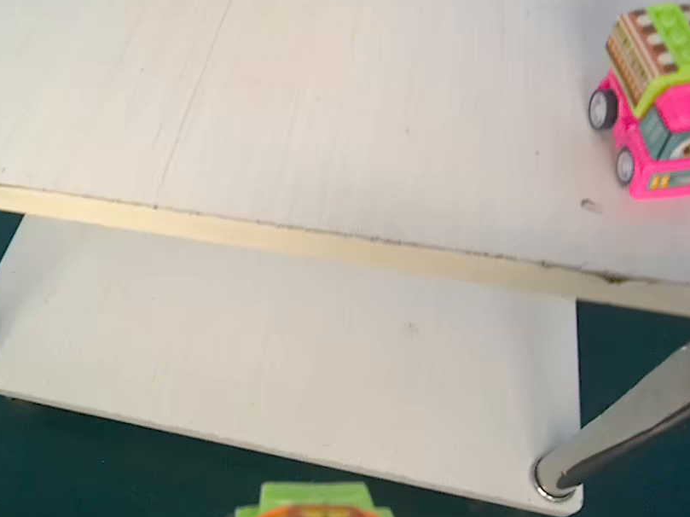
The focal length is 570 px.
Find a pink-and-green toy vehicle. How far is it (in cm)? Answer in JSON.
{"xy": [666, 106], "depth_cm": 16.3}
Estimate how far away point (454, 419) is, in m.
0.43
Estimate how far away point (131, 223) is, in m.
0.20
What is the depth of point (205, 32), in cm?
23.1
